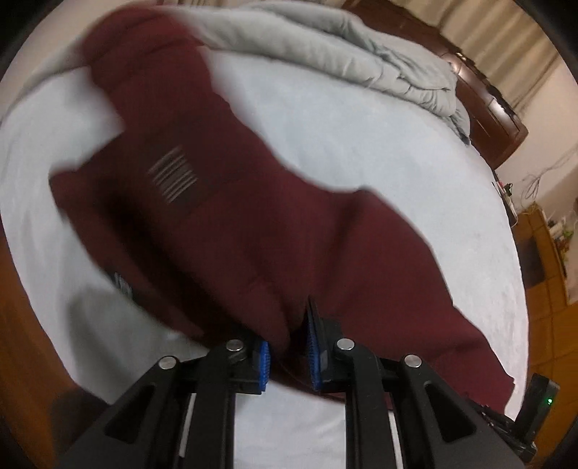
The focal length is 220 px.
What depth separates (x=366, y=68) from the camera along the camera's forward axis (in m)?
0.513

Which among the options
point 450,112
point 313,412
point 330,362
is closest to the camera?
point 330,362

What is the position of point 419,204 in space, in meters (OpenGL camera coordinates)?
(0.270, 0.087, -0.390)

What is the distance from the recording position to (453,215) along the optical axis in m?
0.459

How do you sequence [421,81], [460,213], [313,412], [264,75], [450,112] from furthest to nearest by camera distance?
[450,112]
[421,81]
[460,213]
[264,75]
[313,412]

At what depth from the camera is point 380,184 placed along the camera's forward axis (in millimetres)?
354

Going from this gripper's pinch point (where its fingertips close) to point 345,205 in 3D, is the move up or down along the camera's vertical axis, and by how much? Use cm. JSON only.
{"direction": "up", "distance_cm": 8.3}

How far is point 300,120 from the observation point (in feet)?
1.114

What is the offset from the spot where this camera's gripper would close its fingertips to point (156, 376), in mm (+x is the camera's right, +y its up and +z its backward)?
(-42, -7, 77)

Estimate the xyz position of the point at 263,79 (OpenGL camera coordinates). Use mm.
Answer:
(-50, 352, -366)

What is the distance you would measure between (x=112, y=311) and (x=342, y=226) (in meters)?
0.239

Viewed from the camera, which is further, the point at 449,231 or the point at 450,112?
the point at 450,112

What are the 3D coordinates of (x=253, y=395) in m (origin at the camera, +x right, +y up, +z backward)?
(-0.029, -0.127, -0.157)

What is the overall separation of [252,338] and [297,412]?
142mm

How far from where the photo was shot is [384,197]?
34.0 centimetres

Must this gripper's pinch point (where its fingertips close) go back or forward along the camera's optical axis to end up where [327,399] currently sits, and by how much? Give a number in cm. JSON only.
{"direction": "forward", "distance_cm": 4.4}

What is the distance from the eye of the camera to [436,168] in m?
0.544

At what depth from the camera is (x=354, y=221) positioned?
0.237m

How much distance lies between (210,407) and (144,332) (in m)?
0.138

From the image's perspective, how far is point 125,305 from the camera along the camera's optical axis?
0.142 m

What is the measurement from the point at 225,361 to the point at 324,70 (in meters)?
0.716

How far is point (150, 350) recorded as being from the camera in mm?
138

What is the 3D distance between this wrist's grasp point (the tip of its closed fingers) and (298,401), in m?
0.113

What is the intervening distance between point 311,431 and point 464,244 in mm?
530

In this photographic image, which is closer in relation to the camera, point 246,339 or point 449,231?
point 246,339

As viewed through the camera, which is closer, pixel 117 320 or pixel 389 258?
pixel 117 320

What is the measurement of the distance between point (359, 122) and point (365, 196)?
30.2cm
